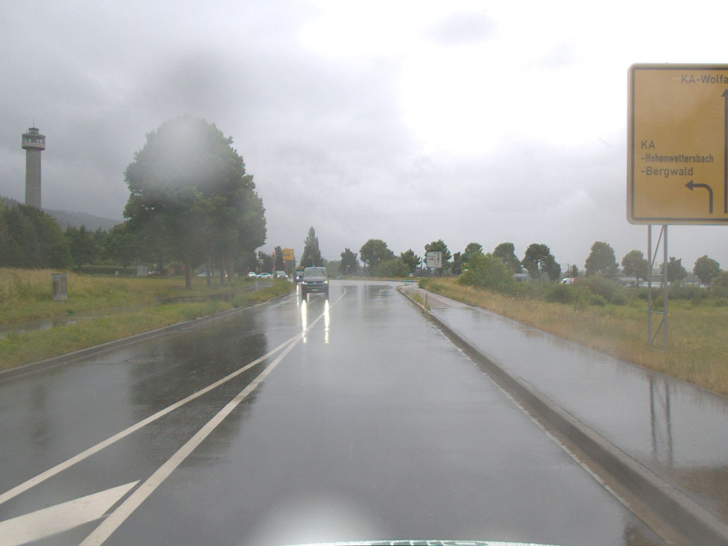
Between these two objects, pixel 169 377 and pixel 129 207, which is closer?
pixel 169 377

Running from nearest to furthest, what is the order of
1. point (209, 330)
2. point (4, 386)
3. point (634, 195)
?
1. point (4, 386)
2. point (634, 195)
3. point (209, 330)

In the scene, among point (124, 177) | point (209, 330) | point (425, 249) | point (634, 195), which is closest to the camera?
point (634, 195)

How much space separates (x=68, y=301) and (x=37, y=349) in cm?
1511

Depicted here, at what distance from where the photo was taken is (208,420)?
753 centimetres

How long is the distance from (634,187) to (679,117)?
1.41 m

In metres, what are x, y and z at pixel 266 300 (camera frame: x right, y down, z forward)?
(-5.48, 1.46, 41.82)

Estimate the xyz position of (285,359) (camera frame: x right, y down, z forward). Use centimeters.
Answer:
(-136, 143, 1276)

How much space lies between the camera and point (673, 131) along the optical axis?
12755 mm

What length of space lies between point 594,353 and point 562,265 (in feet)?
5.33

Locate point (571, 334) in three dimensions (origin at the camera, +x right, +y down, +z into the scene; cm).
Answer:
(424, 119, 1487)

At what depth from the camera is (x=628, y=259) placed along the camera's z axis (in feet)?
42.8

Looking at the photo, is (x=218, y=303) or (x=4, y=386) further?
(x=218, y=303)

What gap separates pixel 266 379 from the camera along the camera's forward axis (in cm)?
1070

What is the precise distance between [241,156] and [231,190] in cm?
232

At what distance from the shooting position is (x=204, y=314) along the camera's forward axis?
83.1 feet

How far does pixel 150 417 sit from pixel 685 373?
6582 mm

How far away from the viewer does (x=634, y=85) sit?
12808 millimetres

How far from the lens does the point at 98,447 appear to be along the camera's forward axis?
256 inches

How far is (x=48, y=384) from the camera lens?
44.8 ft

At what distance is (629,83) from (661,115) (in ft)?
2.57

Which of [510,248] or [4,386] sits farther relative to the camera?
[510,248]

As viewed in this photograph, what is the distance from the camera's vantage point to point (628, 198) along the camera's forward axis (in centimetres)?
1282
